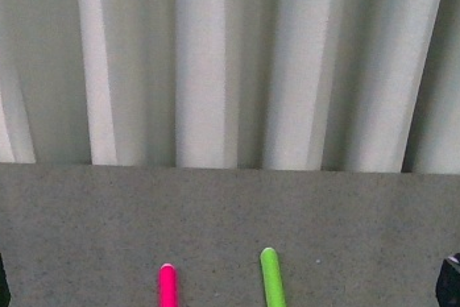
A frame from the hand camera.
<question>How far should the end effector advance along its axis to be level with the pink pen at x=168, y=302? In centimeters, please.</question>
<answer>24.0cm.</answer>
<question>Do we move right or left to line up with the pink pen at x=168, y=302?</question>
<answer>Left.</answer>
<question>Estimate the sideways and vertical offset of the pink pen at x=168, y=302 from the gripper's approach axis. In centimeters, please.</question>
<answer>Left 1.1cm; down 26.0cm.</answer>
